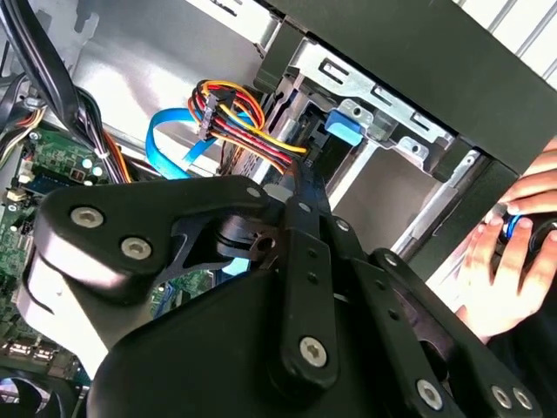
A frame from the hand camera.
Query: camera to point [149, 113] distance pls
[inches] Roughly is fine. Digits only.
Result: 12
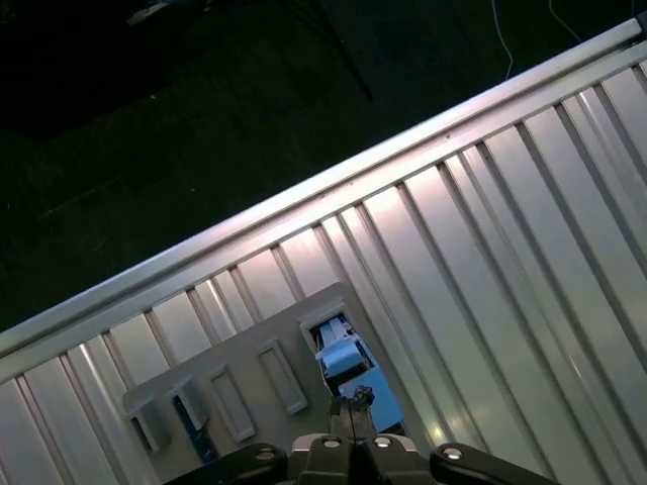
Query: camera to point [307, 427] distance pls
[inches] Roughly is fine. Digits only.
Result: 12
